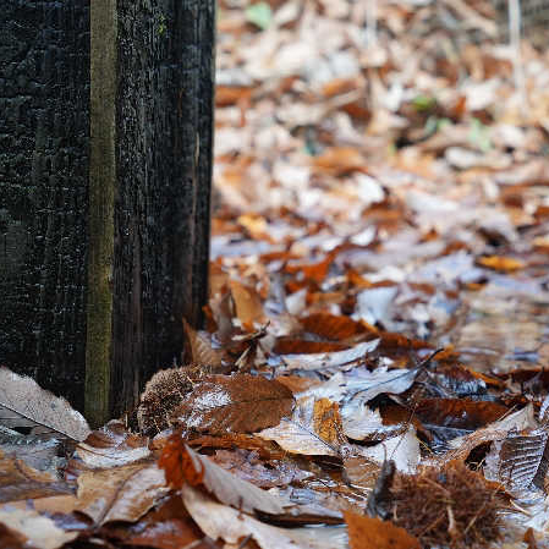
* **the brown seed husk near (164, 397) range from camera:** 89cm
